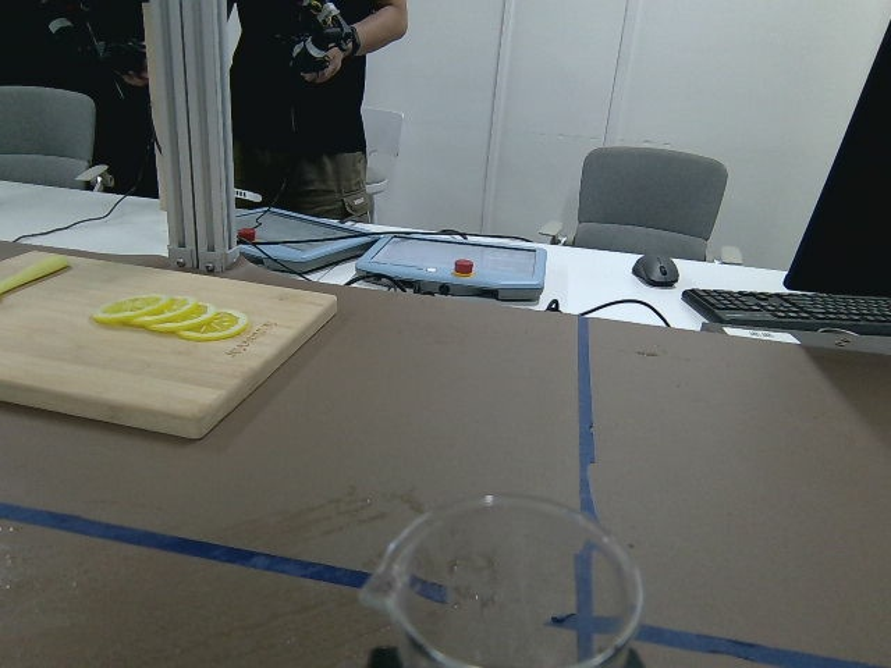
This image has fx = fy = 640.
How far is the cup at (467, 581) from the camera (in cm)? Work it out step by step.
Actual size ~ 13.1 cm
Opposite edges: (366, 581), (641, 581)
Apparent size = 641 - 366 = 275 px
Depth = focal length * actual size / apparent size = 640 * 13.1 / 275 = 30.5 cm
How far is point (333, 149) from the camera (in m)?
1.622
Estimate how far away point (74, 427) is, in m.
0.398
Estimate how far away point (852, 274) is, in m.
0.663
